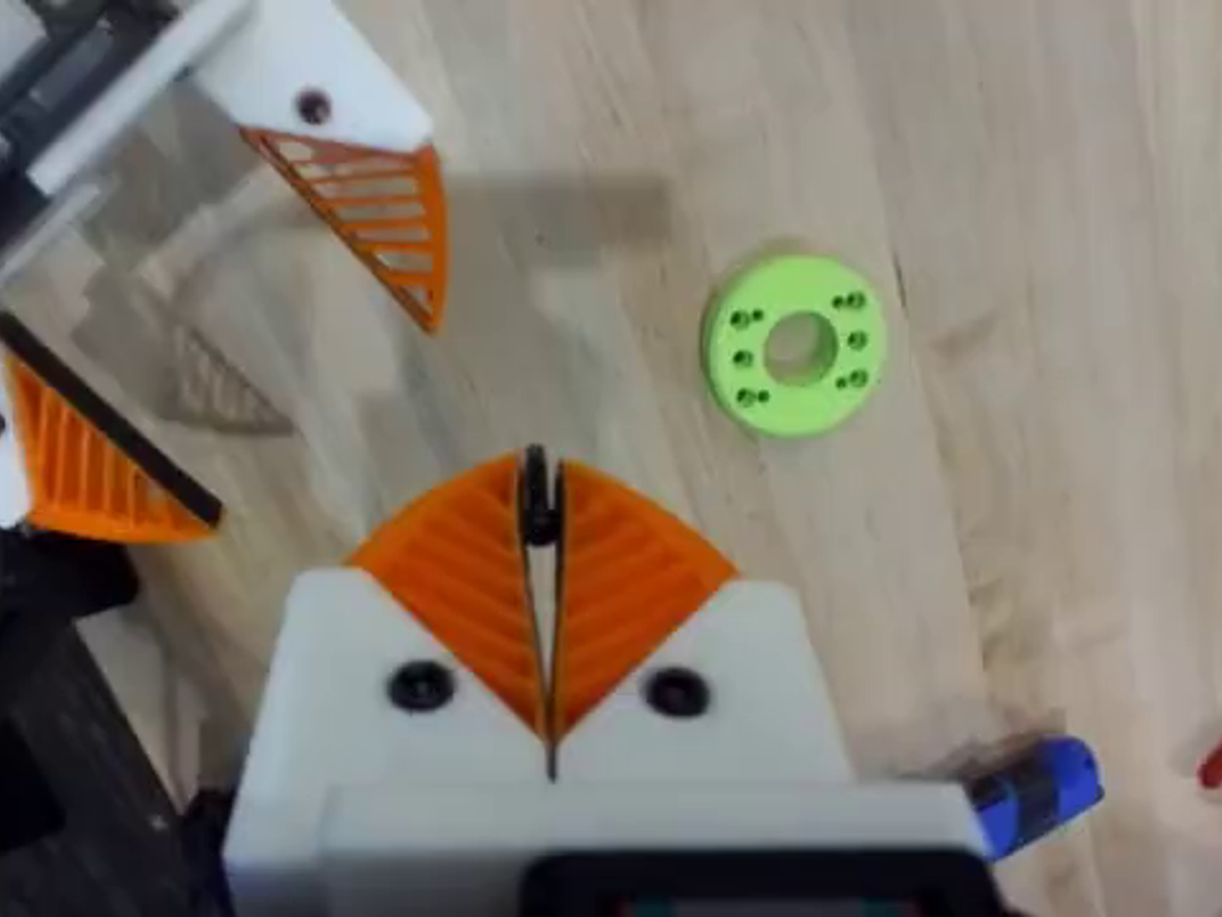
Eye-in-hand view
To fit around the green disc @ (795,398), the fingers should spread 9.0cm.
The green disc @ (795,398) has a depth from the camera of 45.6cm.
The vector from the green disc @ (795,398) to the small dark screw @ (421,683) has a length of 35.2cm.
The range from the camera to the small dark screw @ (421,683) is 14.2cm.
